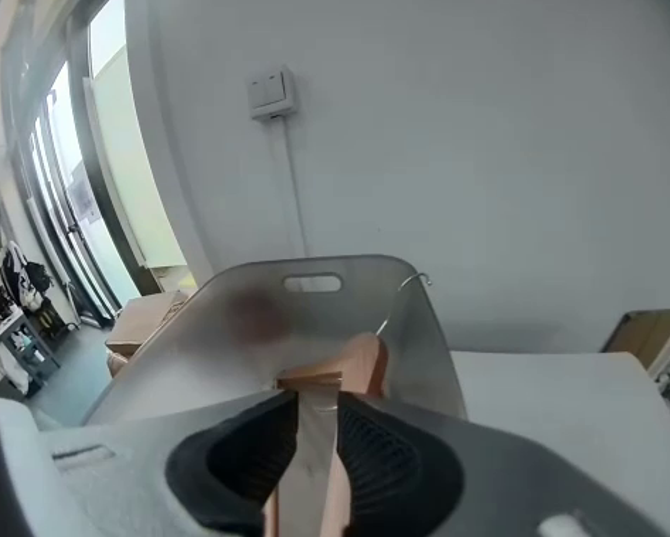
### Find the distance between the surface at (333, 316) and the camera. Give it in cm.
~30.2 centimetres

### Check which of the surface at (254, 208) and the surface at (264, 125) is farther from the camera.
the surface at (254, 208)

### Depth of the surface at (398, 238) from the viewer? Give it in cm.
~44.3 centimetres

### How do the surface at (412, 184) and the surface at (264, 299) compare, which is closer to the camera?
the surface at (264, 299)

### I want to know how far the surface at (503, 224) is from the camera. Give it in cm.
~37.9 centimetres

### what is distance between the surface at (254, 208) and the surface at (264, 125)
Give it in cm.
~18.4 centimetres

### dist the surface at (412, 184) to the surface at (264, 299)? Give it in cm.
~33.8 centimetres

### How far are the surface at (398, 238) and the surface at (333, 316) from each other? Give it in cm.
~23.6 centimetres

